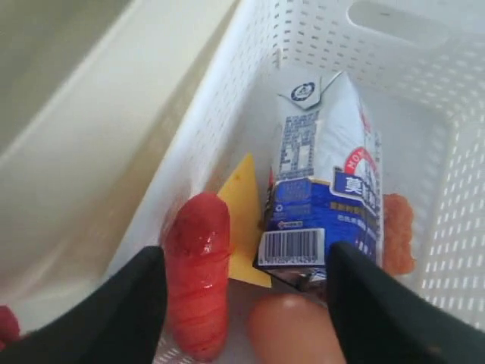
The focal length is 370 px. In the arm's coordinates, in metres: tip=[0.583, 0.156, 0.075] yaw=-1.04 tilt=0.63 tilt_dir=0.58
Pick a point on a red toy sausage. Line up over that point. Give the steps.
Red toy sausage: at (198, 274)
Going straight down, the gripper lands at: (245, 272)
Error right in the image ≈ -0.019 m
Error up in the image ≈ -0.001 m
Image right, in the arm's axes = (cos(yaw), sin(yaw)) = (cos(-1.04), sin(-1.04)) = (0.506, -0.862)
Image up, in the arm's axes = (-sin(yaw), cos(yaw)) = (0.862, 0.506)
Move = error right * image right + error up * image up = -0.019 * (0.506, -0.862) + (-0.001) * (0.862, 0.506) = (-0.010, 0.016) m
Goal = tip + move = (0.583, 0.156) + (-0.010, 0.016) = (0.573, 0.172) m
Length of the move = sqrt((-0.010)^2 + 0.016^2) = 0.019 m
Already lined up (within 0.02 m)? 0.019 < 0.02, so yes
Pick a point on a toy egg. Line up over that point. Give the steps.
Toy egg: at (292, 330)
Going straight down, the gripper lands at: (245, 272)
Error right in the image ≈ 0.023 m
Error up in the image ≈ -0.025 m
Image right, in the arm's axes = (cos(yaw), sin(yaw)) = (cos(-1.04), sin(-1.04)) = (0.506, -0.862)
Image up, in the arm's axes = (-sin(yaw), cos(yaw)) = (0.862, 0.506)
Move = error right * image right + error up * image up = 0.023 * (0.506, -0.862) + (-0.025) * (0.862, 0.506) = (-0.010, -0.032) m
Goal = tip + move = (0.583, 0.156) + (-0.010, -0.032) = (0.573, 0.124) m
Length of the move = sqrt((-0.010)^2 + (-0.032)^2) = 0.034 m
Already lined up (within 0.02 m)? 0.034 >= 0.02, so no
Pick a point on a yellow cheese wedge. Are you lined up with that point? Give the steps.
Yellow cheese wedge: at (246, 220)
Going straight down, the gripper lands at: (245, 272)
Error right in the image ≈ 0.001 m
Error up in the image ≈ 0.026 m
Image right, in the arm's axes = (cos(yaw), sin(yaw)) = (cos(-1.04), sin(-1.04)) = (0.506, -0.862)
Image up, in the arm's axes = (-sin(yaw), cos(yaw)) = (0.862, 0.506)
Move = error right * image right + error up * image up = 0.001 * (0.506, -0.862) + 0.026 * (0.862, 0.506) = (0.023, 0.012) m
Goal = tip + move = (0.583, 0.156) + (0.023, 0.012) = (0.606, 0.168) m
Length of the move = sqrt(0.023^2 + 0.012^2) = 0.026 m
Lined up (within 0.02 m)? 0.026 >= 0.02, so no
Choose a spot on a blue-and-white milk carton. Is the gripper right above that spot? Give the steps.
Blue-and-white milk carton: at (326, 174)
Going straight down, the gripper lands at: (245, 272)
Error right in the image ≈ 0.036 m
Error up in the image ≈ 0.042 m
Image right, in the arm's axes = (cos(yaw), sin(yaw)) = (cos(-1.04), sin(-1.04)) = (0.506, -0.862)
Image up, in the arm's axes = (-sin(yaw), cos(yaw)) = (0.862, 0.506)
Move = error right * image right + error up * image up = 0.036 * (0.506, -0.862) + 0.042 * (0.862, 0.506) = (0.054, -0.010) m
Goal = tip + move = (0.583, 0.156) + (0.054, -0.010) = (0.637, 0.146) m
Length of the move = sqrt(0.054^2 + (-0.010)^2) = 0.055 m
Lined up (within 0.02 m)? 0.055 >= 0.02, so no
